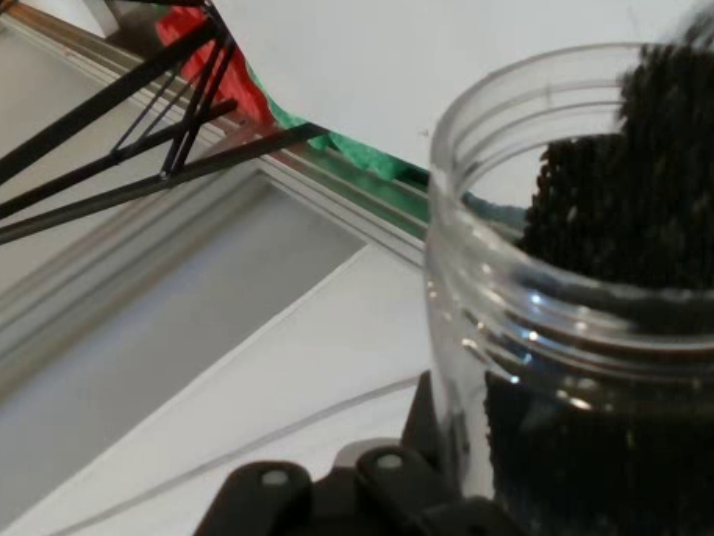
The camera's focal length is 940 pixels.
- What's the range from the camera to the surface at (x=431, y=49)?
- 555 millimeters
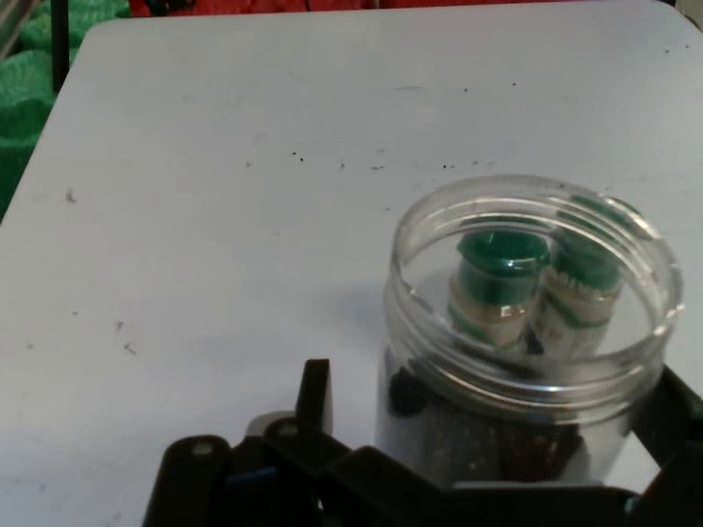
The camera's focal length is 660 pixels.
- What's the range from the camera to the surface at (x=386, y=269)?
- 404 millimeters
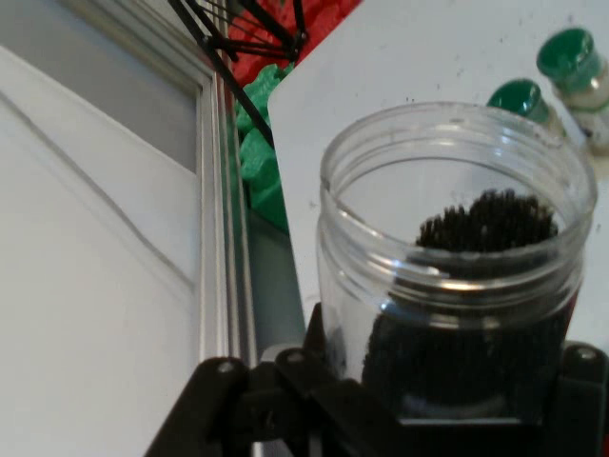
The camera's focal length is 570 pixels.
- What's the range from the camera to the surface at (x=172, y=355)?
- 707 millimeters
